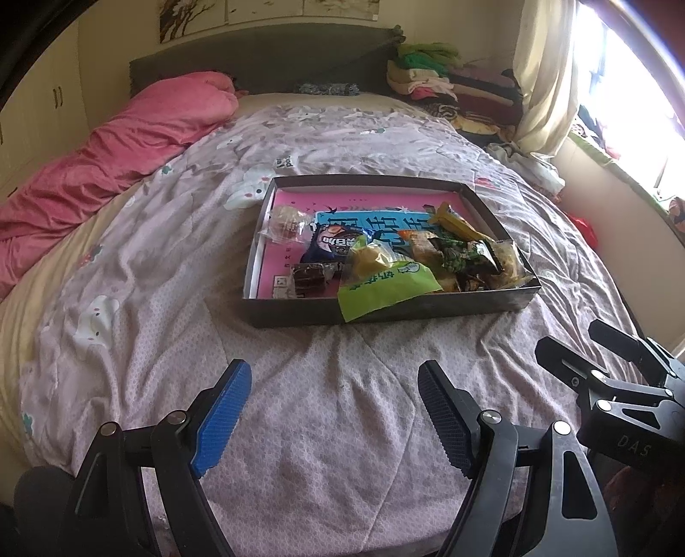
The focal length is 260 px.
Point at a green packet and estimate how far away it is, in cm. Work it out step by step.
Pixel: (405, 281)
Endpoints: (339, 303), (431, 272)
Size in the image = sqrt((431 - 339)**2 + (303 - 272)**2) = 97 px
Real size ~ 7.7 cm
Distance = focal length * real size / size in the image = 260 * 7.7 / 97 = 20.6 cm
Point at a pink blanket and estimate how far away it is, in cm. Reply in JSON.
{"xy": [167, 117], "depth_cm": 46.3}
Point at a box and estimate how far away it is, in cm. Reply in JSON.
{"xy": [260, 312], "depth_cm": 21.1}
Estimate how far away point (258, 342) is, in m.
0.211
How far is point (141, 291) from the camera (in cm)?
24.0
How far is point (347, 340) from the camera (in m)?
0.219
